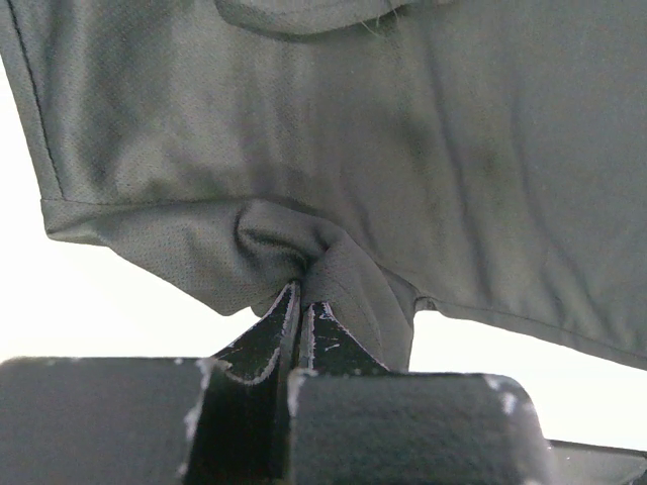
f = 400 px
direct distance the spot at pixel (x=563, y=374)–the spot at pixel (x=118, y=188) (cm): 29.3
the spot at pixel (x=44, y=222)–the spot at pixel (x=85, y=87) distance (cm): 5.7
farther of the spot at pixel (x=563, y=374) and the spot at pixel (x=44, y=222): spot at pixel (x=563, y=374)
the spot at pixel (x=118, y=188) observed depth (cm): 15.7
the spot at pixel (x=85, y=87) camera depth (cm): 14.1
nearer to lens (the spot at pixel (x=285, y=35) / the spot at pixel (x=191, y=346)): spot at pixel (x=285, y=35)
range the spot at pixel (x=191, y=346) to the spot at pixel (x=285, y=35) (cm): 15.4
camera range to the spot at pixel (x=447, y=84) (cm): 16.9
